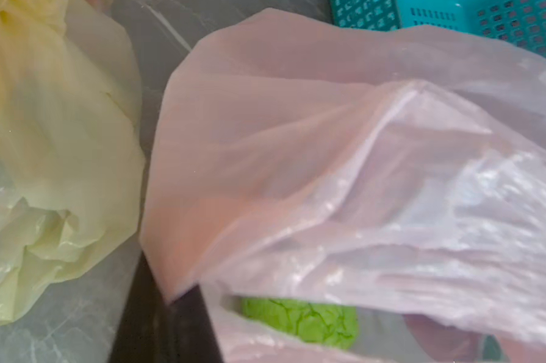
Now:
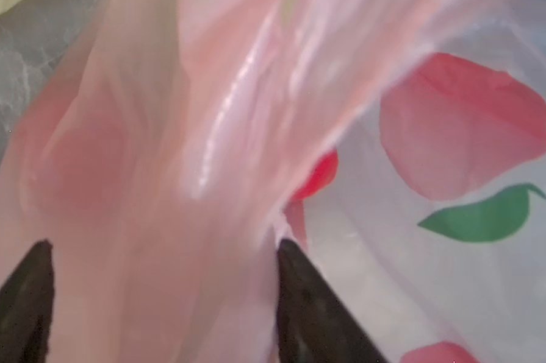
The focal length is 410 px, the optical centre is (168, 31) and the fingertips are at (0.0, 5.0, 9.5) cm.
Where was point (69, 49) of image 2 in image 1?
[68, 318]
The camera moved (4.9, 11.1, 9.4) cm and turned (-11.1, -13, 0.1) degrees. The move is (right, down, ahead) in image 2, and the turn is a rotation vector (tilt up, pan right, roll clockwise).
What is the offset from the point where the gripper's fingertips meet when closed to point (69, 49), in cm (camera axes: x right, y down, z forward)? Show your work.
In image 1: (68, 318)
Lens distortion: small, but non-square pixels can throw off triangulation
Depth ≈ 20.3 cm
Right of the camera = (x - centre x) * depth / focal length = (69 - 168) * 20.3 / 410 = -4.9 cm
Down from the camera = (y - centre y) * depth / focal length = (49 - 31) * 20.3 / 410 = 0.9 cm
From the fingertips = (right, down, depth) - fingertips = (-4.9, 0.9, 20.3) - (0.0, 5.0, 9.5) = (-4.9, -4.1, 10.8) cm
Would closing now pinch that exact spot? no
